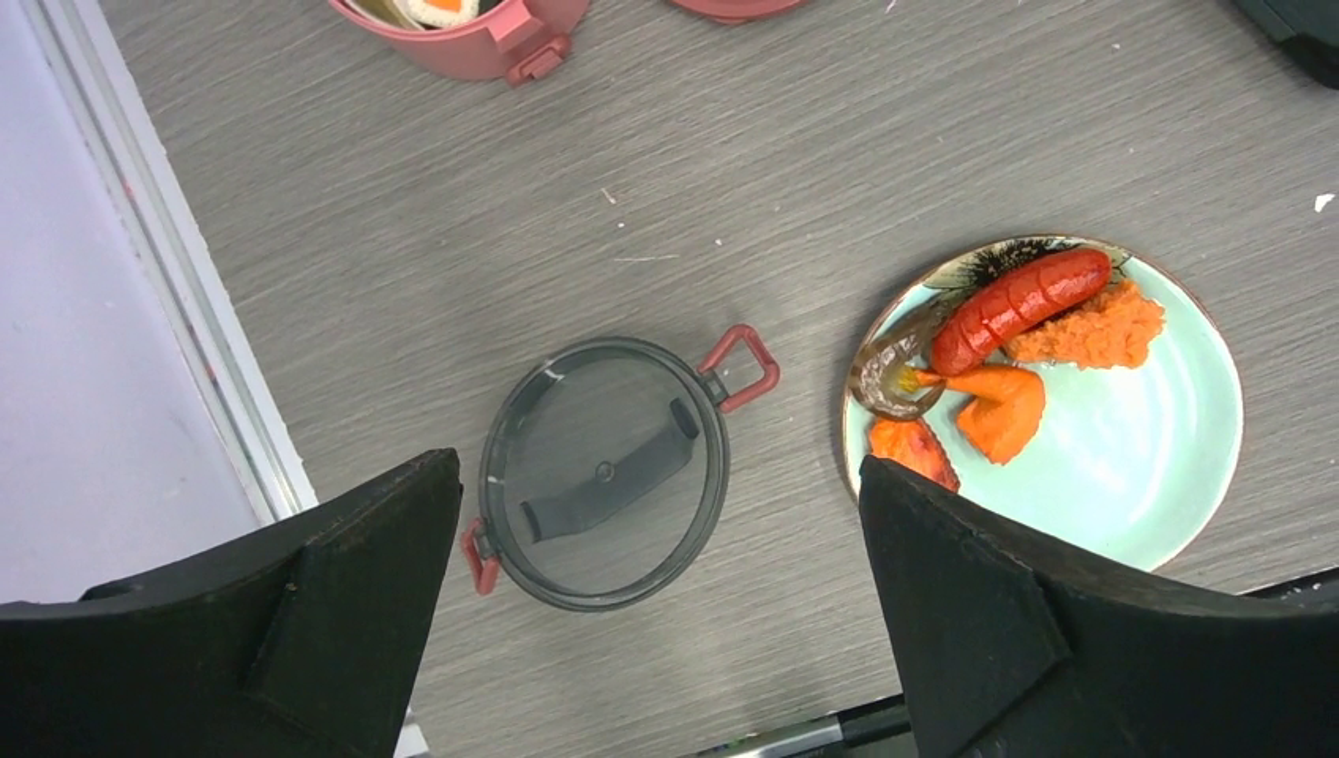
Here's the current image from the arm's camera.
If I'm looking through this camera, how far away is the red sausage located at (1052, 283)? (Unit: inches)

about 12.9 in

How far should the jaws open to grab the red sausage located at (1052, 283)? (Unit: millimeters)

about 28 mm

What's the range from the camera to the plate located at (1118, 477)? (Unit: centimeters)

about 36.7 cm

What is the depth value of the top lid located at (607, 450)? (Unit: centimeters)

about 39.5 cm

